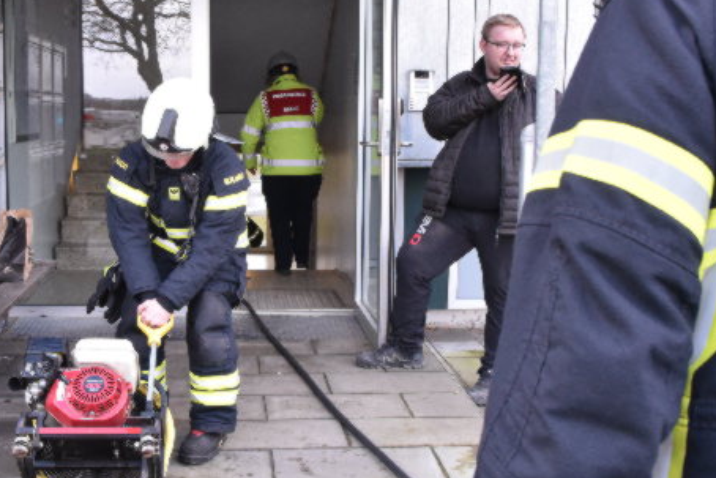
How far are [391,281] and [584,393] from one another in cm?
418

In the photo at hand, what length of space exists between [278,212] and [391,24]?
2.97 m

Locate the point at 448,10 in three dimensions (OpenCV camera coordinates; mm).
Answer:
(569, -1439, 5553)

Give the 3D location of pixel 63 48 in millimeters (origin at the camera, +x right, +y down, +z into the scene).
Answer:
(-2592, -1682, 7579)

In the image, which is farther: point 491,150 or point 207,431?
point 491,150

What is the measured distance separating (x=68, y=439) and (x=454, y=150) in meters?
2.40

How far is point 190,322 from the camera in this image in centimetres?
363

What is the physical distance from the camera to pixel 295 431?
13.0 feet

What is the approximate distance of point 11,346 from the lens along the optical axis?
514cm

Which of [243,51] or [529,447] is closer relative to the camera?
[529,447]

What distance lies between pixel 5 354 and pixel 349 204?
283 centimetres

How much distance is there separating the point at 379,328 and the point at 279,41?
192 inches

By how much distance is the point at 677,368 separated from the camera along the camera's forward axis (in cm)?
96

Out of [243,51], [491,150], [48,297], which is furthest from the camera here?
[243,51]

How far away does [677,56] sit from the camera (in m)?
0.94

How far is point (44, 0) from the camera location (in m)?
6.81

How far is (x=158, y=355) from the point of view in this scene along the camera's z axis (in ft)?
11.1

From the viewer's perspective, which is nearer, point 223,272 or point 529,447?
point 529,447

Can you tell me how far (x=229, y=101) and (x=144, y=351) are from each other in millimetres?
6482

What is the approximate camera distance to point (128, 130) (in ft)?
29.1

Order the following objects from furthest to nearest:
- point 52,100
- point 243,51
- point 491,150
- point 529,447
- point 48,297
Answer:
point 243,51
point 52,100
point 48,297
point 491,150
point 529,447

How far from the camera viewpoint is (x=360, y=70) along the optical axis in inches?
223

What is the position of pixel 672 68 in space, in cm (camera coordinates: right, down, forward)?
(33, -18, 94)
